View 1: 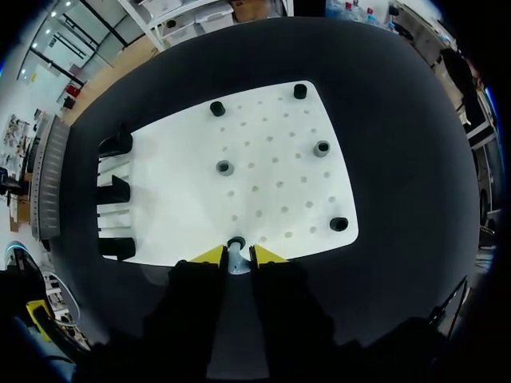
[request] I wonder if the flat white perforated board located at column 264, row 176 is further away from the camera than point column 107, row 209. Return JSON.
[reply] {"value": false}
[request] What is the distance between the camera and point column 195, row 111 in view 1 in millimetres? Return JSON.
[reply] {"value_mm": 158}
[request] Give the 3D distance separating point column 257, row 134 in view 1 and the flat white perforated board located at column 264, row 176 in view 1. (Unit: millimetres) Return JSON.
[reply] {"value_mm": 37}
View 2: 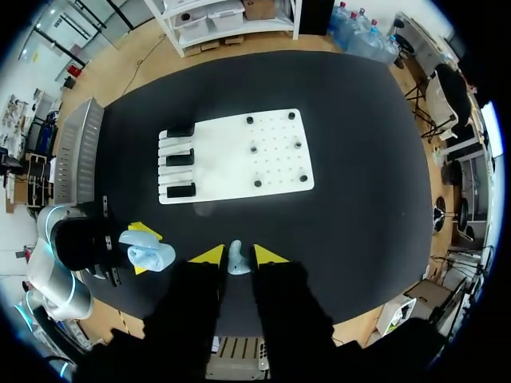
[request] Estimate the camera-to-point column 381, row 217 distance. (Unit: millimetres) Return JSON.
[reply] {"value_mm": 262}
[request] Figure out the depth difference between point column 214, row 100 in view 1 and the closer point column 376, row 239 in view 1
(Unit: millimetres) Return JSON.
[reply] {"value_mm": 46}
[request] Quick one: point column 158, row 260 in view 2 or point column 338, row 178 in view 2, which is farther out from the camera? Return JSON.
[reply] {"value": "point column 338, row 178 in view 2"}
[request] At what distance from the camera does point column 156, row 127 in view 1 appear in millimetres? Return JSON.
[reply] {"value_mm": 166}
